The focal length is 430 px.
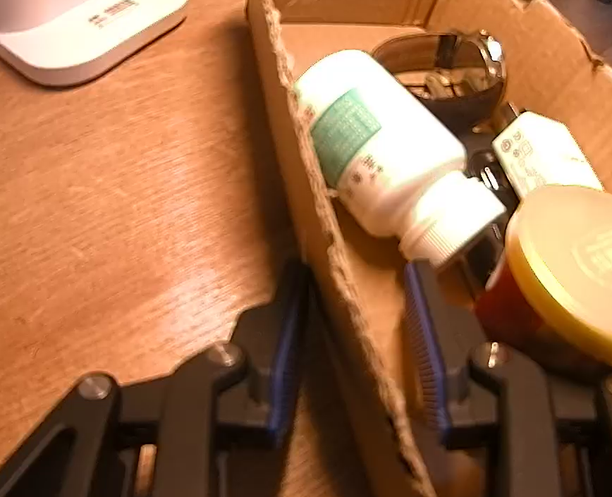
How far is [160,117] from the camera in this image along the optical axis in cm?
16.5

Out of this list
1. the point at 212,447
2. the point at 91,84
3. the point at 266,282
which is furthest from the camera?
the point at 91,84

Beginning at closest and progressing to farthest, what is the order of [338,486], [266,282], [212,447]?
[212,447] < [338,486] < [266,282]

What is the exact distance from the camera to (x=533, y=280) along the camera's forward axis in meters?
0.076

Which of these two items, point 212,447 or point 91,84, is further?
point 91,84

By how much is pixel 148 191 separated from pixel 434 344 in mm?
111

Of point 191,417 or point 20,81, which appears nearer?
point 191,417

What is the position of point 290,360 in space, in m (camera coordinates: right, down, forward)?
(-0.004, 0.024, 0.092)

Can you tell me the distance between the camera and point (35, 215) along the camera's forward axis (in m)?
0.134

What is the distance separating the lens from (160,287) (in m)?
0.133

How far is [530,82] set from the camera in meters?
0.164

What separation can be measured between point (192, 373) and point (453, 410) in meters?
0.049

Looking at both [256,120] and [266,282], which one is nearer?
[266,282]

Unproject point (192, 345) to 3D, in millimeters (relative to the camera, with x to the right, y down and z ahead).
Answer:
(-34, 30, 126)

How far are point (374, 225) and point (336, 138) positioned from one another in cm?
2.9

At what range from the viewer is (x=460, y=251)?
0.123 m

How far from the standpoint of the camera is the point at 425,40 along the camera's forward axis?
0.185 meters

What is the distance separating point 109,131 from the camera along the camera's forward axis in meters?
0.157

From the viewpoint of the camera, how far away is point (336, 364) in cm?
11.9

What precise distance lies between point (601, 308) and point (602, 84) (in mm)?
113

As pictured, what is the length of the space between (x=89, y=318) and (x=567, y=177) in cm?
16.5

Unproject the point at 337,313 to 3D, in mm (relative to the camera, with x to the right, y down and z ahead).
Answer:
(7, 14, 95)

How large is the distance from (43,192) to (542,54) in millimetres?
212
